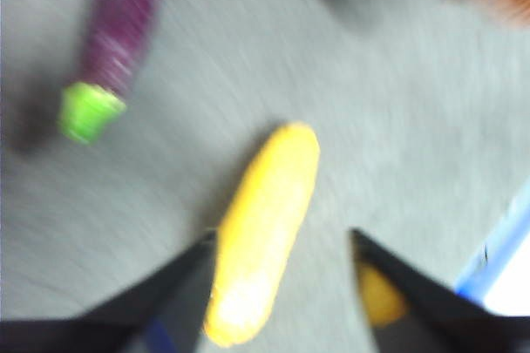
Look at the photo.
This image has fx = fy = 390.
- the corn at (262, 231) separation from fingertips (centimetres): 8.2
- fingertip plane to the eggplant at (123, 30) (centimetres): 12.1
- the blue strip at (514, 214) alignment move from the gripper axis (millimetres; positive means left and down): (-190, +85)
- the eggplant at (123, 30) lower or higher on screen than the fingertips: higher
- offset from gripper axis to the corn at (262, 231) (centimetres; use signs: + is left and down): (+1.2, +3.8)
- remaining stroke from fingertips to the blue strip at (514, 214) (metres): 0.178
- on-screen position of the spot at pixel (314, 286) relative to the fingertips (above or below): below
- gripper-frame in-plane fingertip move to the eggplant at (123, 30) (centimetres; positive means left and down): (+9.1, -6.2)
